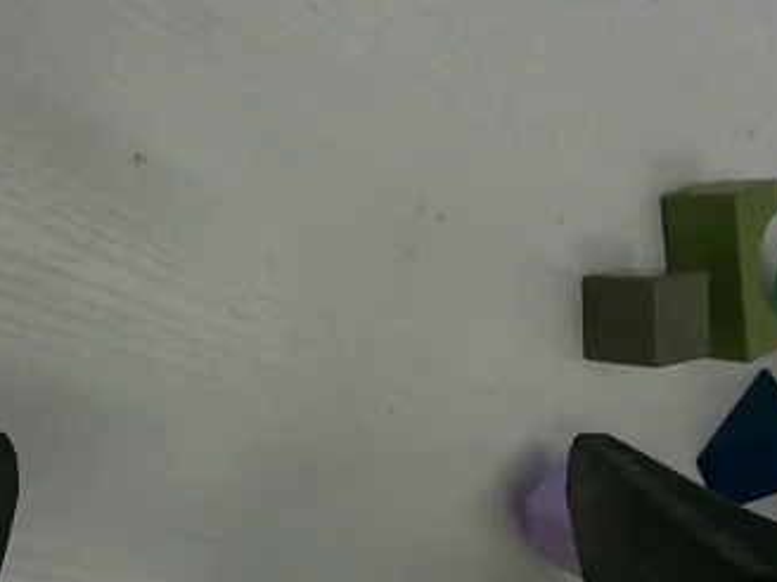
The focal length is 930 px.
Query: To drop the blue roof-shaped block at 754,441 out of the shot soonest, which way should the camera pan, left or right?
Result: left
Query: Sweeping your gaze down the frame from its upper edge, which would you notice first, the grey cube at 645,315 or the blue roof-shaped block at 754,441?
Result: the grey cube
Query: Hit the blue roof-shaped block at 754,441 from its left side, as seen in the image: would it move toward the picture's middle?
Result: no
